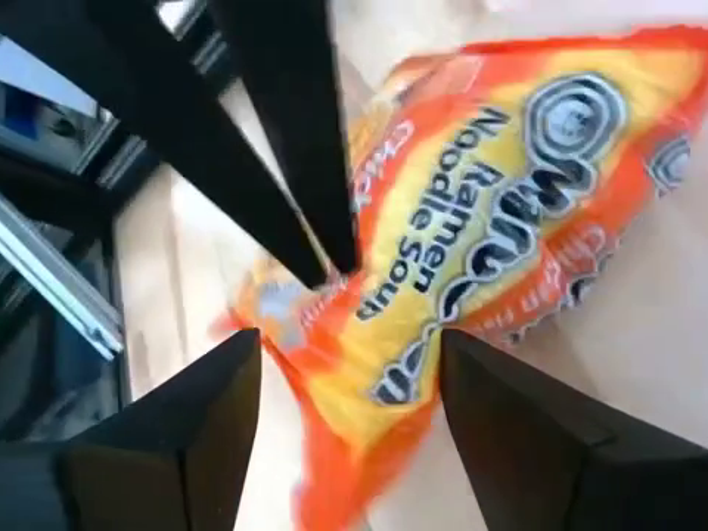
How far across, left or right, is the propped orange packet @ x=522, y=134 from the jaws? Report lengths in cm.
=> Around 3.8 centimeters right.
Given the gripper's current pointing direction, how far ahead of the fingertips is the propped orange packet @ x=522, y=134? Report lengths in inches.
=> Still 0.6 inches.
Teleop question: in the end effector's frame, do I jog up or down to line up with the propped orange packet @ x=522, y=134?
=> Move the gripper up.
